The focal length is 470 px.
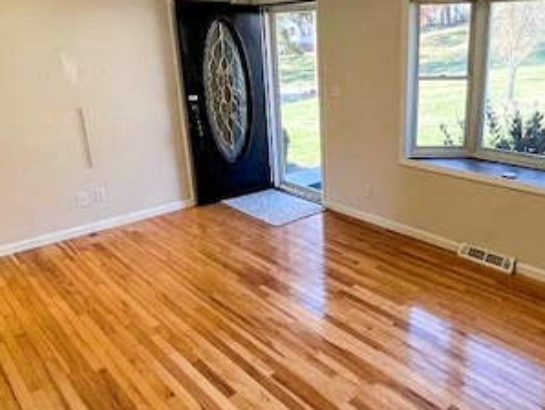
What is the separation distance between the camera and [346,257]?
11.6 feet

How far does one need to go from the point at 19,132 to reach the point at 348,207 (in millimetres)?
2749

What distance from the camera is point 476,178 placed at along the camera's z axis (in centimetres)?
318

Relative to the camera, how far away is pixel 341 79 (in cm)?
404

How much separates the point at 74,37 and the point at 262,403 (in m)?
3.27

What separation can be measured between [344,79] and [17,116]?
2590 mm

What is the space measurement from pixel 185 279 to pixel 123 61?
2050mm

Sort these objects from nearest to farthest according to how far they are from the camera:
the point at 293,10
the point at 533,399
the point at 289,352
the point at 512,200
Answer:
the point at 533,399 → the point at 289,352 → the point at 512,200 → the point at 293,10

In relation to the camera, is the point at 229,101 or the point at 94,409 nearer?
the point at 94,409

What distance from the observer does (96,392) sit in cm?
241

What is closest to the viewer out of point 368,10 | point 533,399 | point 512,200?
point 533,399

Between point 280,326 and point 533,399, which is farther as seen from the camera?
point 280,326

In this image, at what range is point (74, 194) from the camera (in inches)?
170

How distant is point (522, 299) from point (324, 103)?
2420 mm

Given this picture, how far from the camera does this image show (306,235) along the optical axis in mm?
4034

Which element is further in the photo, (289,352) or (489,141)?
(489,141)

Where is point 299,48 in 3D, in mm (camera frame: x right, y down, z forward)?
(335, -1692, 5020)

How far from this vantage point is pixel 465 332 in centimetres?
251

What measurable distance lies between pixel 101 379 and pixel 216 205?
261 cm

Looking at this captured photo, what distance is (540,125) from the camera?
324cm

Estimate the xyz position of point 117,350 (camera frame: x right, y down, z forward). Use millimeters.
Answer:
(-798, 785, 2719)

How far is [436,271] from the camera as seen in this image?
3197mm

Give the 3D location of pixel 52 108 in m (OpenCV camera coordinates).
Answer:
(-1.70, -0.77, 4.05)
